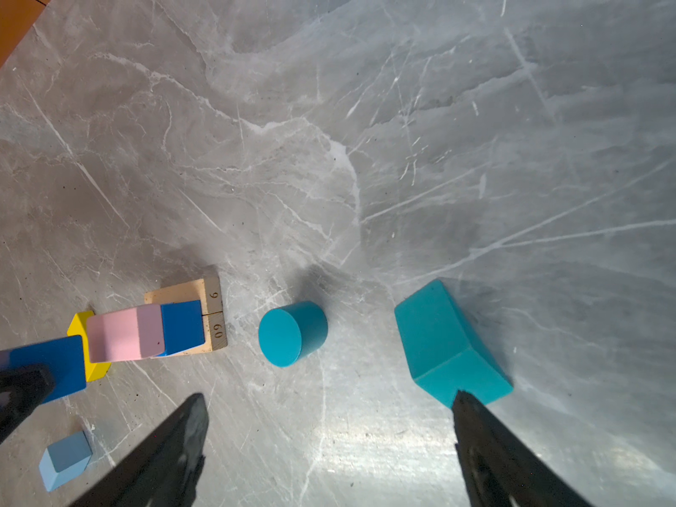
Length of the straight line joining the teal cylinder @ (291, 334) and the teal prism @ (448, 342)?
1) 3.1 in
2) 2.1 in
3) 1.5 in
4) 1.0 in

1

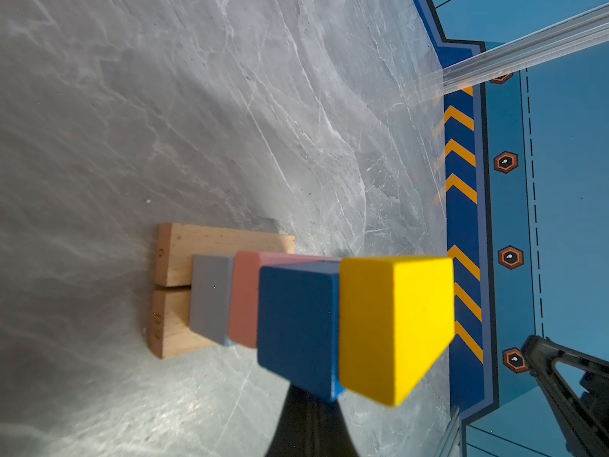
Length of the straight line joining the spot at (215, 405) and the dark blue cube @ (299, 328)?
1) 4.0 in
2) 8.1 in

1

